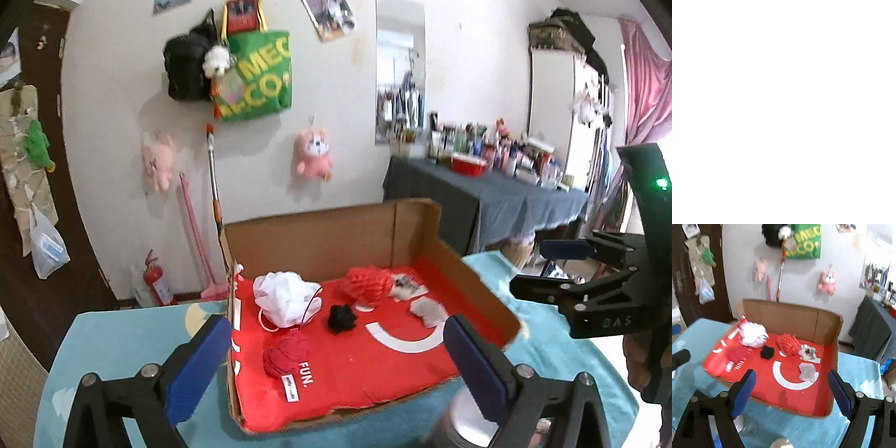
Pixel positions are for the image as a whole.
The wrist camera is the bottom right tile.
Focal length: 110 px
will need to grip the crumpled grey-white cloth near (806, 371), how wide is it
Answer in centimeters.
My estimate is 4.2cm.
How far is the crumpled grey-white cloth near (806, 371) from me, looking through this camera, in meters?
It's roughly 0.311m from the lens.
